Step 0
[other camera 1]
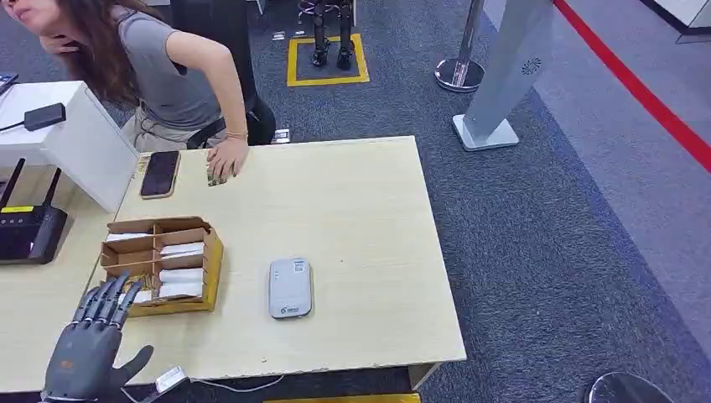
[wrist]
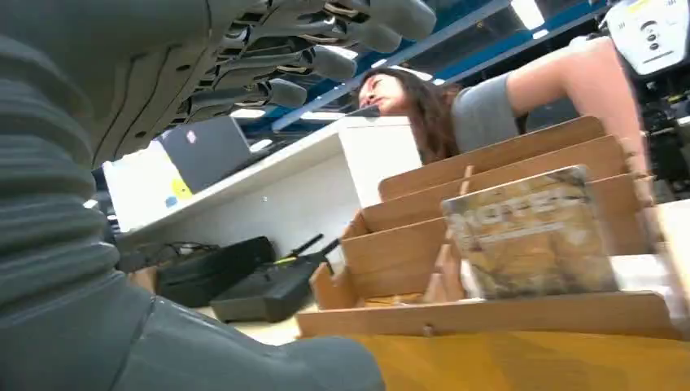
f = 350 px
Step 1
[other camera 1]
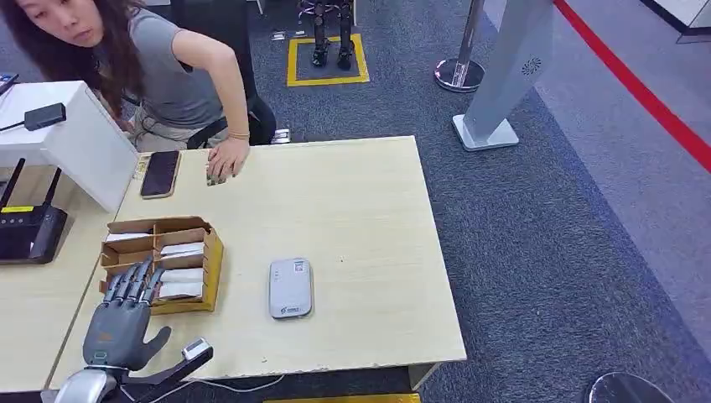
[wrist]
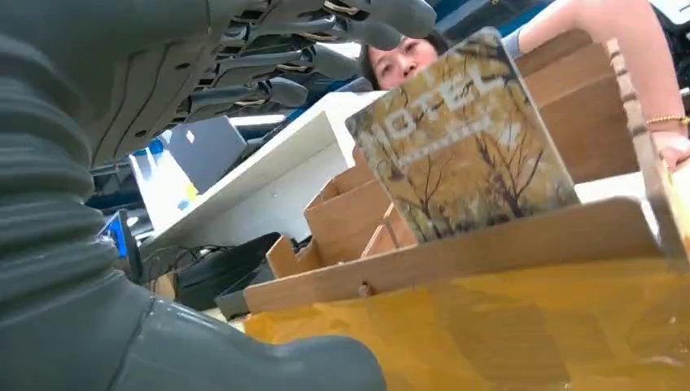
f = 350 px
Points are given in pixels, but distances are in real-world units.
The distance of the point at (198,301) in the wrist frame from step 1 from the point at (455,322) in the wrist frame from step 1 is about 30.1 inches.
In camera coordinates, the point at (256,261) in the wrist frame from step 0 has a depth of 32.3 inches.
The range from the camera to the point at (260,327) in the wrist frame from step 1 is 7.9 inches.
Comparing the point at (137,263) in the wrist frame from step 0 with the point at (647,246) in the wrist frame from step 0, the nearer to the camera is the point at (647,246) in the wrist frame from step 0.
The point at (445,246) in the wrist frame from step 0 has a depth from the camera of 8.6 inches.
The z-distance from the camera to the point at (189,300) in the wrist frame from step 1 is 31.2 inches.
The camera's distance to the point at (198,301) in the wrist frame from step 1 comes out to 30.2 inches.
